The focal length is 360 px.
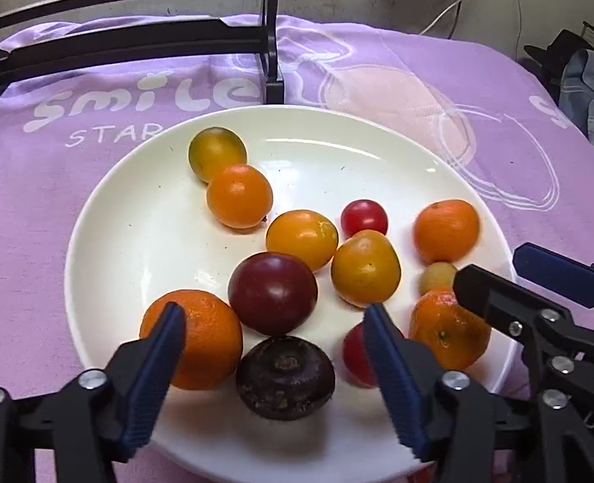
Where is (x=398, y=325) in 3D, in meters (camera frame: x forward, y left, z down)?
(0.193, -0.057, 0.047)

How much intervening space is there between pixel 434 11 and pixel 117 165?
106.8cm

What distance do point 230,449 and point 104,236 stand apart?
0.438 ft

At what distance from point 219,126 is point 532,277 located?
227 millimetres

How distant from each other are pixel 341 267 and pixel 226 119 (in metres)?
0.15

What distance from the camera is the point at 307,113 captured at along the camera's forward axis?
0.27 m

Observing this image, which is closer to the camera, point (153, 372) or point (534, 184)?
point (153, 372)

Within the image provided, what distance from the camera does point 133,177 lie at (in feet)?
0.69

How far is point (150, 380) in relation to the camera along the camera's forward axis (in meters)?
0.08

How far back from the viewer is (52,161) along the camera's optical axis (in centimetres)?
23.5

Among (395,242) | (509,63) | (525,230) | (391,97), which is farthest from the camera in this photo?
(509,63)

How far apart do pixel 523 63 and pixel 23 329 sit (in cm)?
147.1

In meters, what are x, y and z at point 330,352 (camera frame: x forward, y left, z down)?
(0.178, -0.018, 0.057)

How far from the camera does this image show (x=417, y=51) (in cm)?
41.4

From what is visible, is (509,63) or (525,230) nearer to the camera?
(525,230)

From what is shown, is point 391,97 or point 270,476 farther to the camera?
point 391,97

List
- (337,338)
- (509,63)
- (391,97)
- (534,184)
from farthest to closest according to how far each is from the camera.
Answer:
(509,63) → (391,97) → (534,184) → (337,338)

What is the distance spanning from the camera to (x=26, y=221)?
7.93 inches

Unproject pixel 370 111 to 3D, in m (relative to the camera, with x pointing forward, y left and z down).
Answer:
(0.320, -0.071, -0.121)

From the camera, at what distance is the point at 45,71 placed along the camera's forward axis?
0.29 m

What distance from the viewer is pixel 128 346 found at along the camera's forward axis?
0.09m

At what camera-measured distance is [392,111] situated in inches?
12.68

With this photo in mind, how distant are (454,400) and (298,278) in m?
0.10
